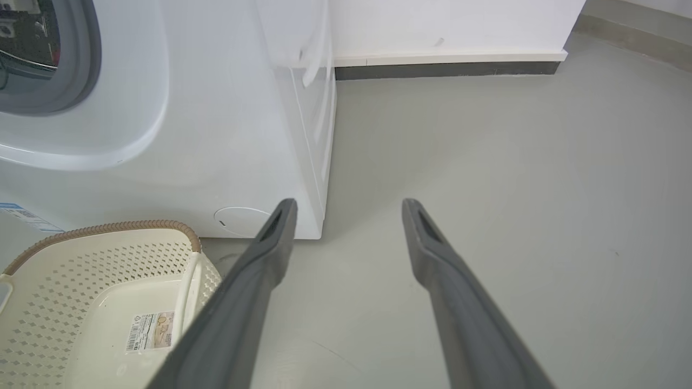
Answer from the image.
Query: Give me the depth of the dark skirting board at column 448, row 68.
Result: about 80.5 centimeters
Query: How far away does the spot at column 247, row 93 sit from the point where this was shot?
Result: about 24.4 centimeters
Query: Point to the washing machine.
Result: column 226, row 135
